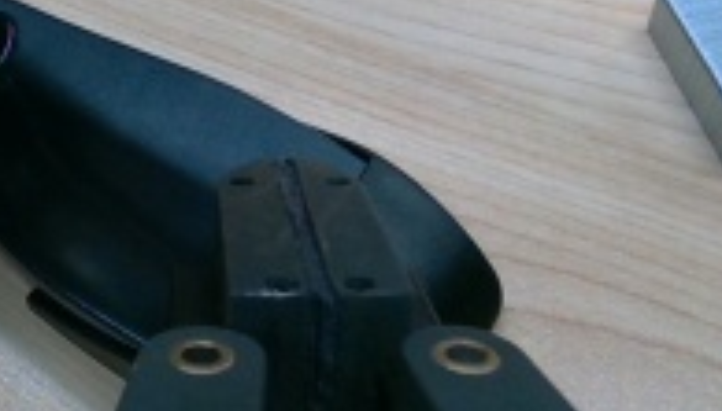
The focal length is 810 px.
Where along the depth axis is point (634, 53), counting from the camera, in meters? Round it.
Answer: About 0.16 m
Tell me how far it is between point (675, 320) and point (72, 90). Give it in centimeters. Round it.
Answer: About 10 cm
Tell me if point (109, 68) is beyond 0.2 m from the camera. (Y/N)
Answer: N
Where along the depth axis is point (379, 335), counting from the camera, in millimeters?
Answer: About 64 mm
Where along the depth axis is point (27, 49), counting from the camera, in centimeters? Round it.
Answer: About 15 cm
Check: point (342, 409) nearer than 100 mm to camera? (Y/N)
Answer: Y
